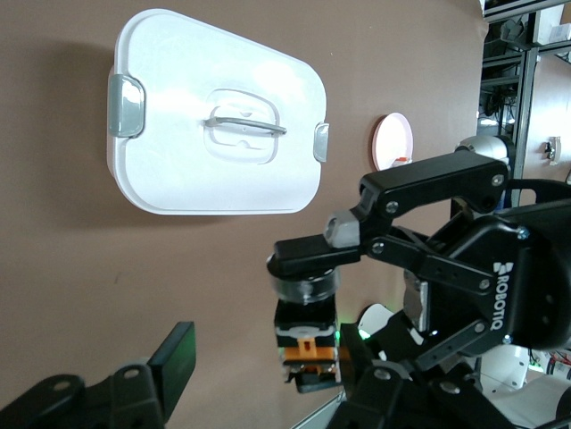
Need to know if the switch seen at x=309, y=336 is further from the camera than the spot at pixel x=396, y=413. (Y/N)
Y.
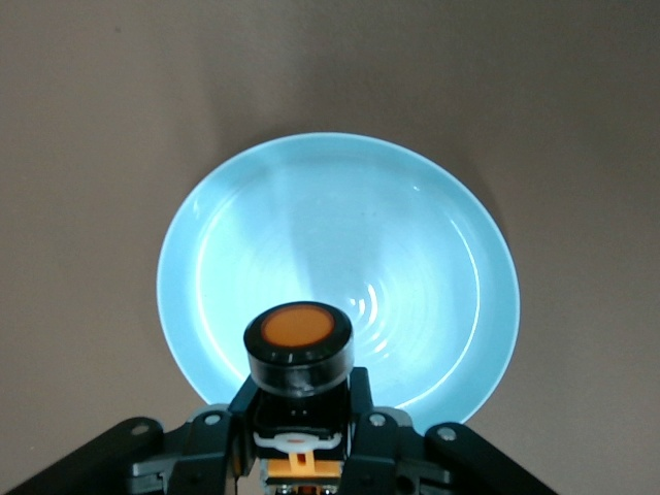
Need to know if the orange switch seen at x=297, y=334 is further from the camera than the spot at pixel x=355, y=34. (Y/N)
N.
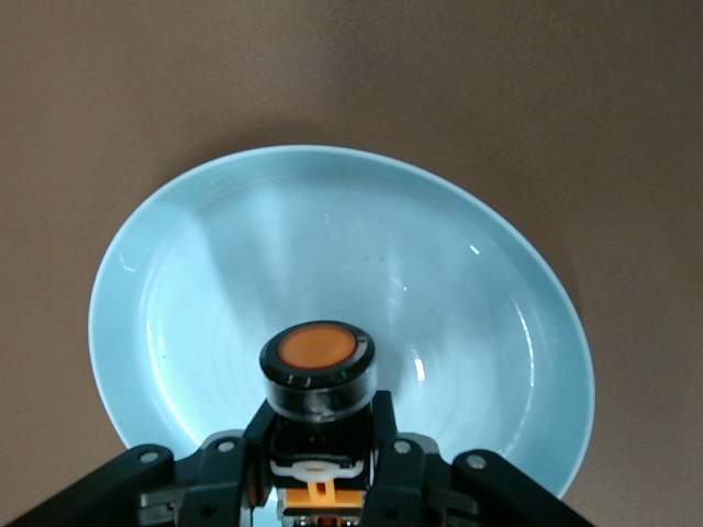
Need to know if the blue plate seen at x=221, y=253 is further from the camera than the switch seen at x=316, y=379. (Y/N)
Y.
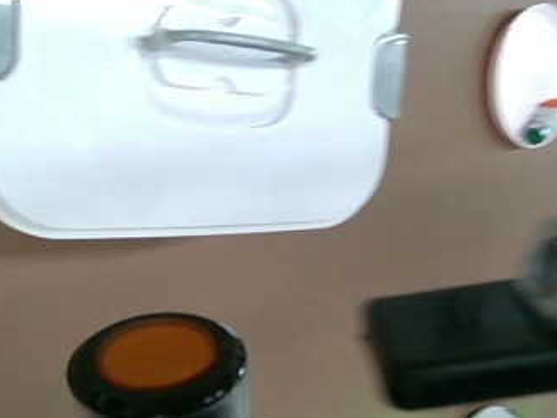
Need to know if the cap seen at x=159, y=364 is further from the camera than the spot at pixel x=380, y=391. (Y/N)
N.
